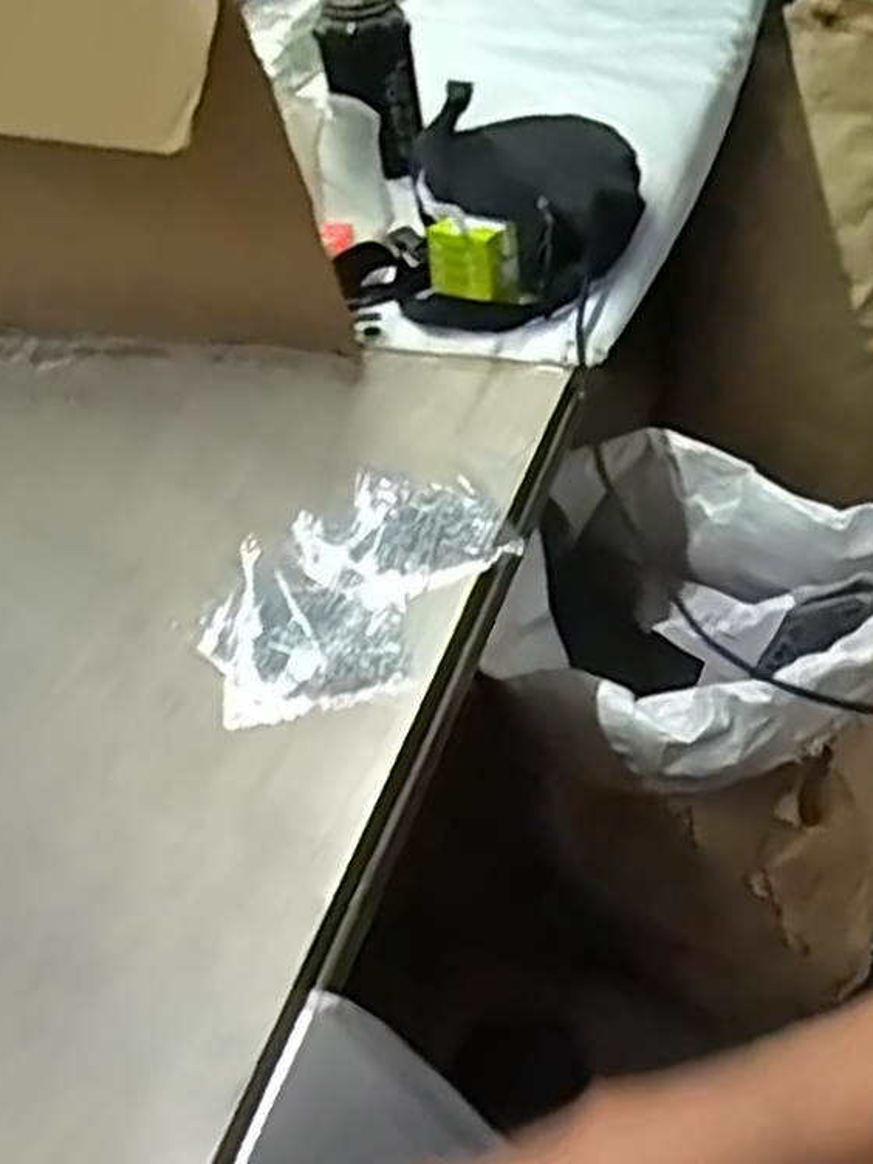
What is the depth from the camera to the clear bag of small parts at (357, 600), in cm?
60.4
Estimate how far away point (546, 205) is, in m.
0.841
